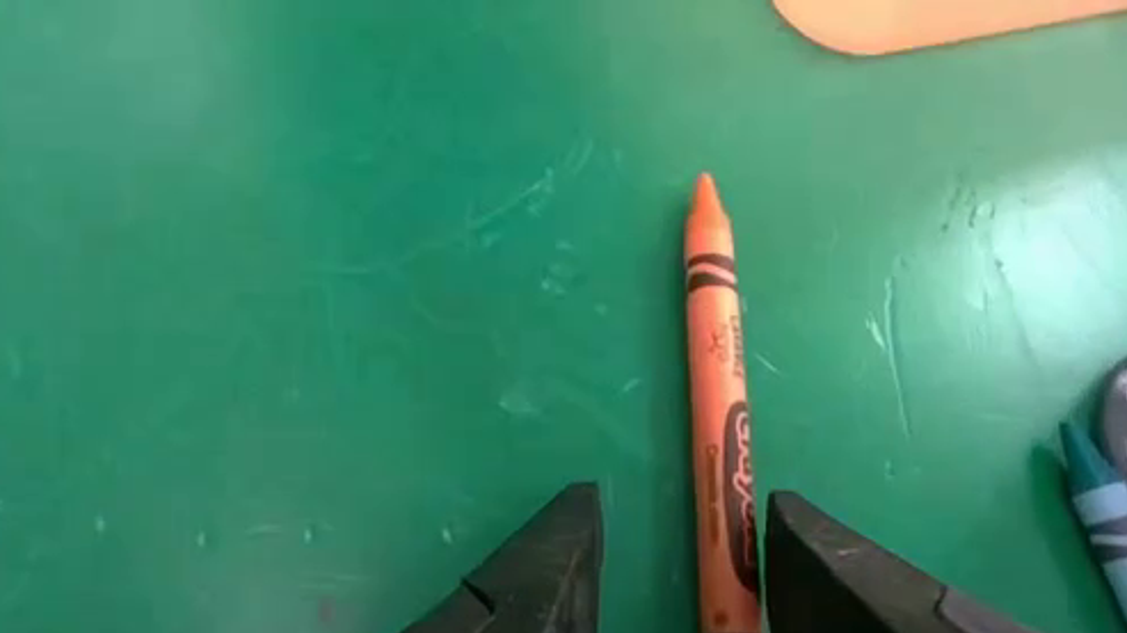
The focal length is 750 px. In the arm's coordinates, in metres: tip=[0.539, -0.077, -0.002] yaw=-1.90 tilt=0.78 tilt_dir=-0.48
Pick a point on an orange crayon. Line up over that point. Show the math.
Orange crayon: at (723, 458)
Where the gripper would land: (697, 530)
Error right in the image ≈ 0.002 m
Error up in the image ≈ 0.008 m
Image right, in the arm's axes = (cos(yaw), sin(yaw)) = (cos(-1.90), sin(-1.90)) = (-0.323, -0.946)
Image up, in the arm's axes = (-sin(yaw), cos(yaw)) = (0.946, -0.323)
Move = error right × image right + error up × image up = 0.002 × (-0.323, -0.946) + 0.008 × (0.946, -0.323) = (0.007, -0.004) m
New position = tip + move = (0.539, -0.077) + (0.007, -0.004) = (0.546, -0.081) m
Length of the move = √(0.007² + (-0.004)²) = 0.008 m
Lined up before the move (within 0.02 m)? 0.008 < 0.02, so yes
